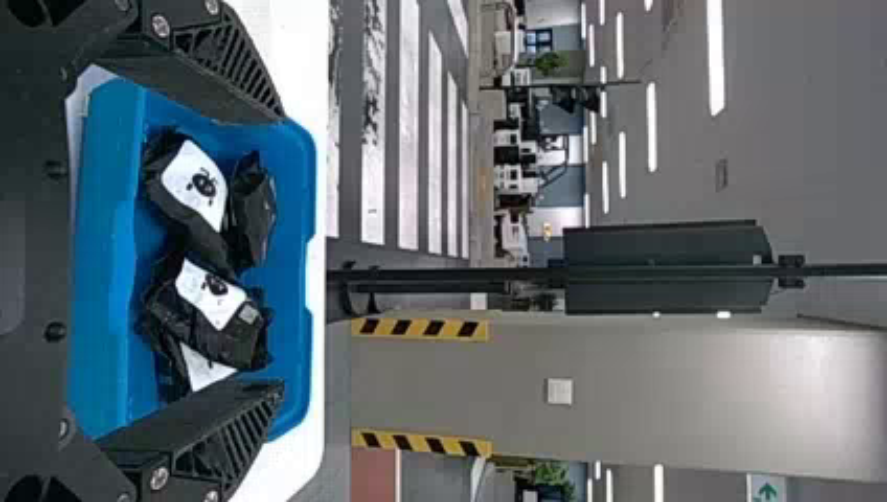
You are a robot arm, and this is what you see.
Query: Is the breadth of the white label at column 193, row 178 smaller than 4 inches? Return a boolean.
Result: True
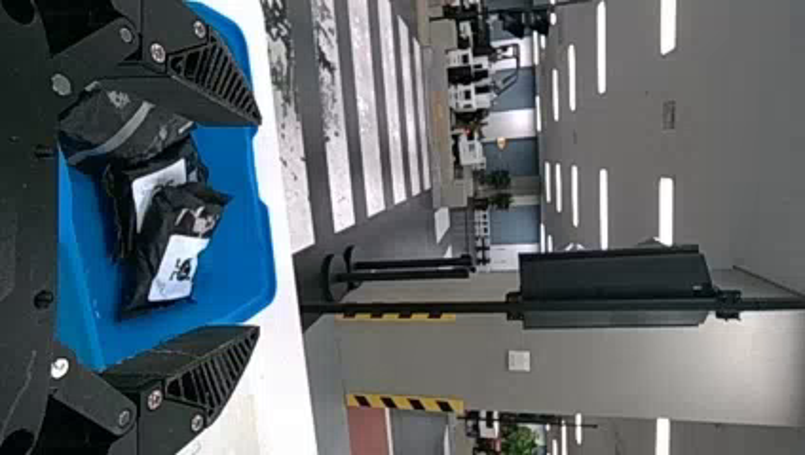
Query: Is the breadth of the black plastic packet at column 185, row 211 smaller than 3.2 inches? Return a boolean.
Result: True
